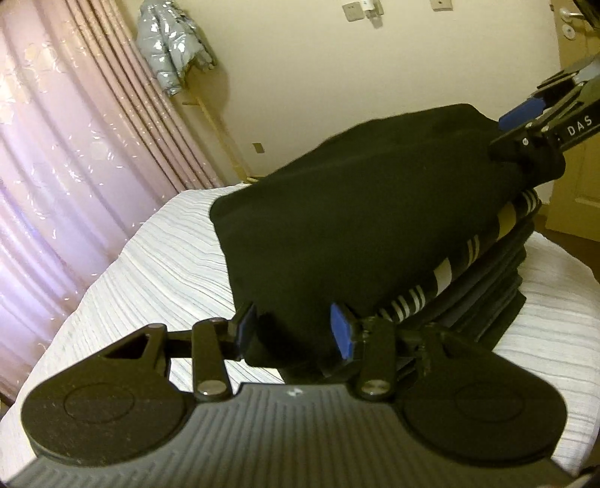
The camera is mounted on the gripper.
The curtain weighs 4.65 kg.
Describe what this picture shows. Grippers hold a pile of folded black clothes on a white striped bed, with a pink curtain on the left and a silver jacket hanging near the wall.
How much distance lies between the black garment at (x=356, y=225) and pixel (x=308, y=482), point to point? approx. 18.2 cm
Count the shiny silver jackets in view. One silver jacket
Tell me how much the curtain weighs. The curtain weighs 4.65 kg.
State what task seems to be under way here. Dark folded clothes are being handled in a stack on a bed.
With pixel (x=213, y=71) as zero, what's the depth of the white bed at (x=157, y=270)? approx. -71.3 cm
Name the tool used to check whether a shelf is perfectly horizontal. A spirit level
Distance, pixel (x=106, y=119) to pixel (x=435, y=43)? approx. 165.6 cm
